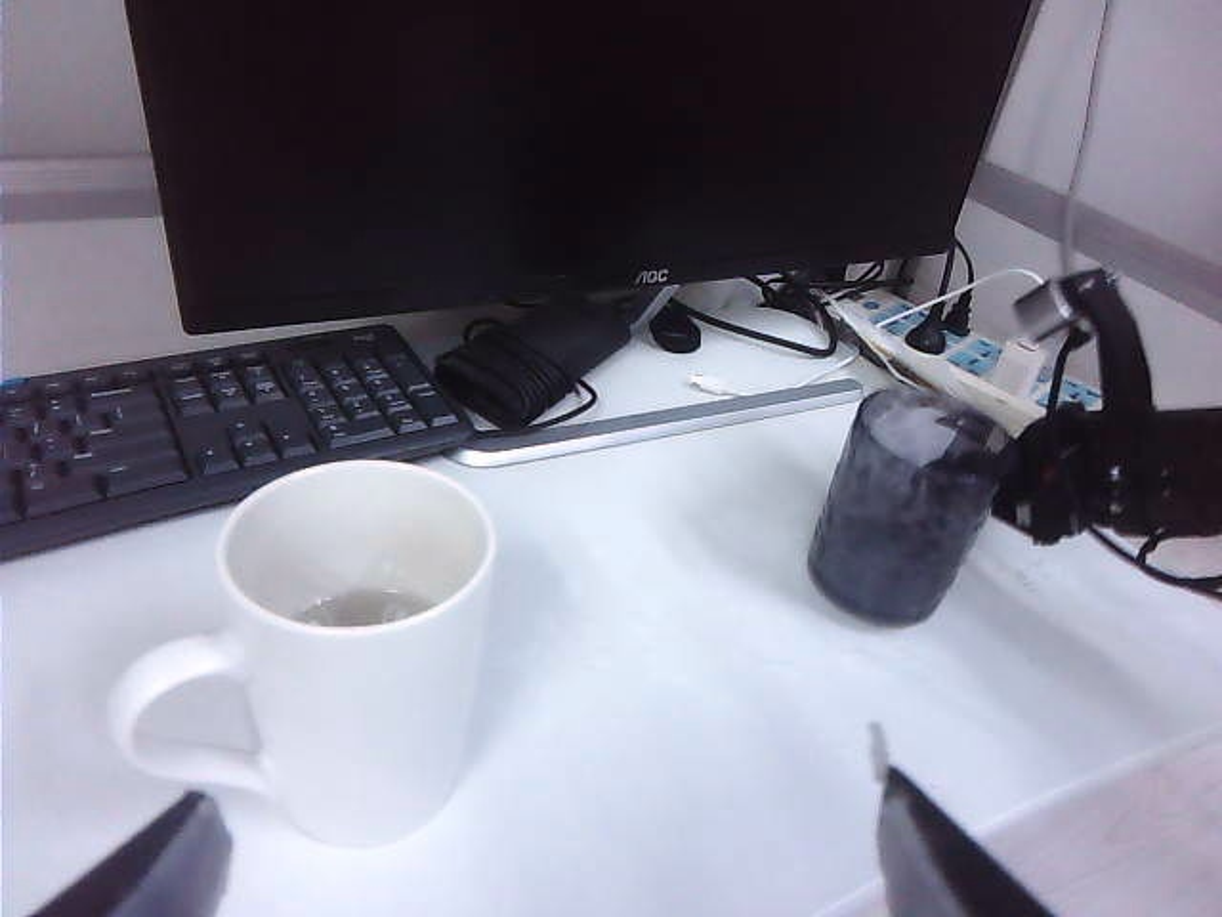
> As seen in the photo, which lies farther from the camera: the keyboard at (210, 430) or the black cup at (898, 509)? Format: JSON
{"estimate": "keyboard"}
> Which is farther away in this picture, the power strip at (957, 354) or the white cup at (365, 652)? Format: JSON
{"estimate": "power strip"}
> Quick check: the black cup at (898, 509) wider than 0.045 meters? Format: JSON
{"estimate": true}
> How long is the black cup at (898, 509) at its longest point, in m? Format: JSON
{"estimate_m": 0.119}
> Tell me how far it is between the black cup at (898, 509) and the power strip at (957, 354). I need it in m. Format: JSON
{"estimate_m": 0.430}
